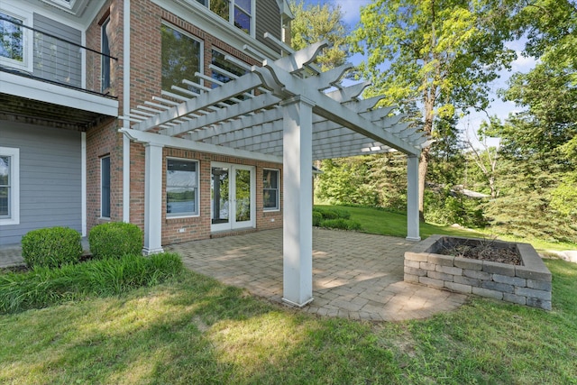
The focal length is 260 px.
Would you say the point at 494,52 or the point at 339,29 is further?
the point at 339,29

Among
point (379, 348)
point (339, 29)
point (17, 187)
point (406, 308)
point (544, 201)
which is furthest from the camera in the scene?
point (339, 29)

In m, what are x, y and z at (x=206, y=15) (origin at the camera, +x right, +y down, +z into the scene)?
(-2.21, -4.78, 6.97)

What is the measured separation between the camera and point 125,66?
5598 mm

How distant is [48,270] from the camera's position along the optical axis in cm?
359

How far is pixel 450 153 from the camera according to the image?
16.4 m

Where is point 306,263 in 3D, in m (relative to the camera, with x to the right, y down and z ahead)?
(0.22, 0.87, 3.13)

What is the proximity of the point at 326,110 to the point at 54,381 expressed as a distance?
3703 millimetres

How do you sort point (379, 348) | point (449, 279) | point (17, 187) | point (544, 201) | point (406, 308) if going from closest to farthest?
1. point (379, 348)
2. point (406, 308)
3. point (449, 279)
4. point (17, 187)
5. point (544, 201)

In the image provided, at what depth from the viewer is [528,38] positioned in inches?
434

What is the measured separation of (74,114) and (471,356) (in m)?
8.01

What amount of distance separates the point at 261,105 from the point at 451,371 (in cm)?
348

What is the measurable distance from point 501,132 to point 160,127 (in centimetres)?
1612

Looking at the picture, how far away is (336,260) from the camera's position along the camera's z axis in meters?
5.24

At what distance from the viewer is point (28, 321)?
2725mm

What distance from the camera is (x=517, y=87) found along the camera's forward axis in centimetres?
1302

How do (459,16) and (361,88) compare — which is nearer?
(361,88)

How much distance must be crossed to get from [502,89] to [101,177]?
1817cm

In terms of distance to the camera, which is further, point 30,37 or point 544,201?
point 544,201

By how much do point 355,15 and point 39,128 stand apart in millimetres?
18551

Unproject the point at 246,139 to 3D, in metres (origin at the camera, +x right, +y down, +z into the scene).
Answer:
(-1.02, -1.30, 6.29)

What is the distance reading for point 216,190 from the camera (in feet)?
25.4

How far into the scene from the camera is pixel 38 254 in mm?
4105
